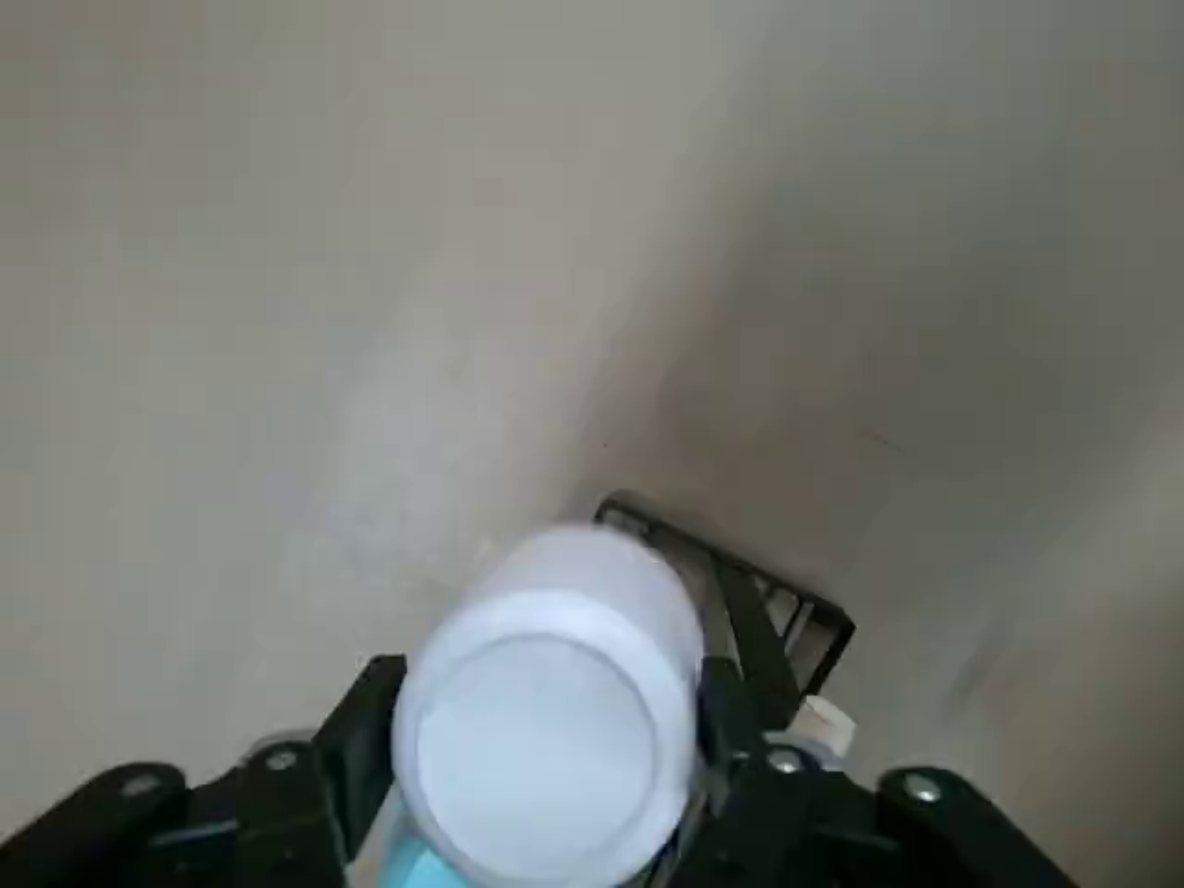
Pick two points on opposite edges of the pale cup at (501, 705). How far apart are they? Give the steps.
True size ≈ 5.6 cm
Edges: (396, 705), (696, 705)
Apparent size = 696 − 396 = 300 px
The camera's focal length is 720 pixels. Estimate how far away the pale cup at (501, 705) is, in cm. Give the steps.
Depth = focal length × true size / apparent size = 720 × 5.6 / 300 = 13.4 cm
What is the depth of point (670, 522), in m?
0.344
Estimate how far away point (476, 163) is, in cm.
32.8
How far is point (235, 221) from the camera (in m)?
0.337
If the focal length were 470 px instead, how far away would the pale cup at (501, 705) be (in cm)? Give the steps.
Depth = focal length × true size / apparent size = 470 × 5.6 / 300 = 8.8 cm
